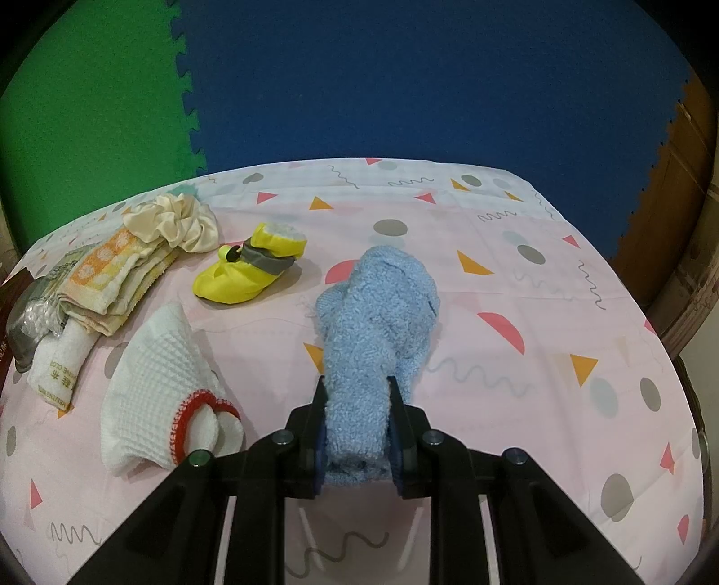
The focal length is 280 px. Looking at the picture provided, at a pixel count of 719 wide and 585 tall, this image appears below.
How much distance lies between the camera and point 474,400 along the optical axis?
129 millimetres

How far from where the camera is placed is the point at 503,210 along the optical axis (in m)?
0.287

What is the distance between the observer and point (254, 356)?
0.149 meters

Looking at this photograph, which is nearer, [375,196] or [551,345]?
[551,345]

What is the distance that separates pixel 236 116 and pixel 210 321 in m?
0.356

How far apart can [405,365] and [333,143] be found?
375mm

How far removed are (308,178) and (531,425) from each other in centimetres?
35.2

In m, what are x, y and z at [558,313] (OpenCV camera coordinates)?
(0.159, 0.002, 0.171)

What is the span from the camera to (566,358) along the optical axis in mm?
143

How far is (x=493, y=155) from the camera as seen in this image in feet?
1.222

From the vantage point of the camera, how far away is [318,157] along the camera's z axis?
38.1cm

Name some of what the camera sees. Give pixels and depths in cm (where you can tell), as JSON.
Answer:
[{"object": "folded orange towel", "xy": [113, 275]}, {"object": "yellow bootie", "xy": [247, 270], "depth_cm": 16.2}, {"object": "white wrapped towel pack", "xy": [56, 369]}, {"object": "cream scrunchie", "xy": [175, 220], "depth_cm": 18.5}, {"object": "light blue fluffy cloth", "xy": [377, 315], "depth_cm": 11.5}]

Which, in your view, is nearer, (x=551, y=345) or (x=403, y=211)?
(x=551, y=345)

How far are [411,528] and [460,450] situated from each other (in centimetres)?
5.4

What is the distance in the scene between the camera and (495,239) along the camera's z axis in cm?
23.7

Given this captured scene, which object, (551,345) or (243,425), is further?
(551,345)

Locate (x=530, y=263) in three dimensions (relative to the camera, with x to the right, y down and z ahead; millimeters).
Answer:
(162, -43, 213)

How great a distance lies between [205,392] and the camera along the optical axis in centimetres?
10.2
